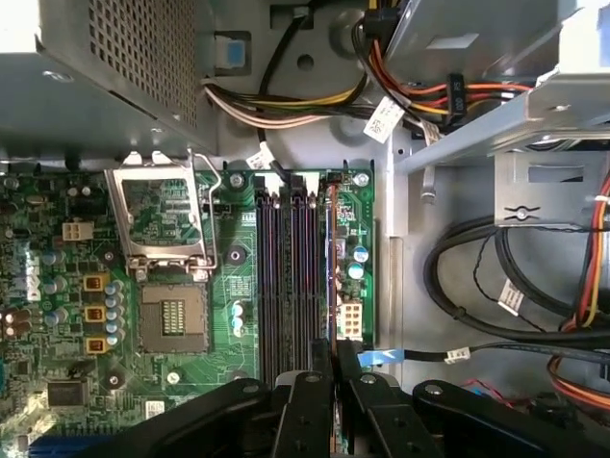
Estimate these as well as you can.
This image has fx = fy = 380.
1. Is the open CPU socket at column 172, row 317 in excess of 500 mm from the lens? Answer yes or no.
No
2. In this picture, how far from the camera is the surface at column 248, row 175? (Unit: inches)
8.7 in
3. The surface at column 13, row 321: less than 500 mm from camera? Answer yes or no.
Yes
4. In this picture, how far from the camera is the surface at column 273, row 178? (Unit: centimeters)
20.4 cm
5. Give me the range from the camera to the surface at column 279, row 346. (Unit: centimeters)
21.9 cm
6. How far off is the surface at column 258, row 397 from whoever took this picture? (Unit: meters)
0.102 m
